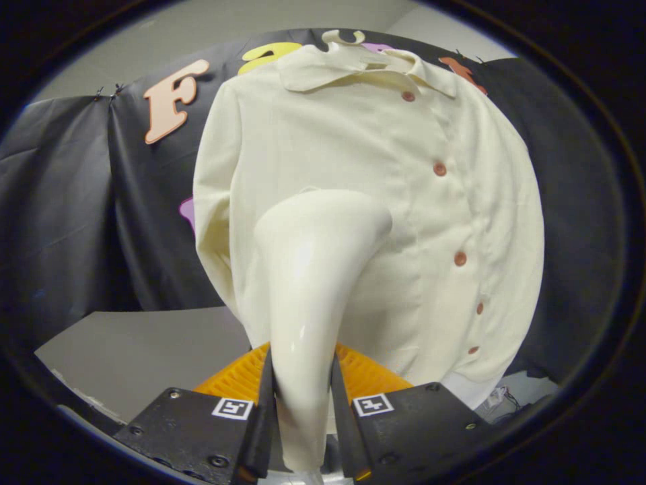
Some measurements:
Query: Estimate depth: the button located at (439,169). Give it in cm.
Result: I'd say 18.7 centimetres.
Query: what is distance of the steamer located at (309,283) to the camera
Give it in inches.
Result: The camera is 4.6 inches from the steamer located at (309,283).
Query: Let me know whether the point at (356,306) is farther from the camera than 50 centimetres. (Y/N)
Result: N
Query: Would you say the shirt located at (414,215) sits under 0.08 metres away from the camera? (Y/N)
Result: N
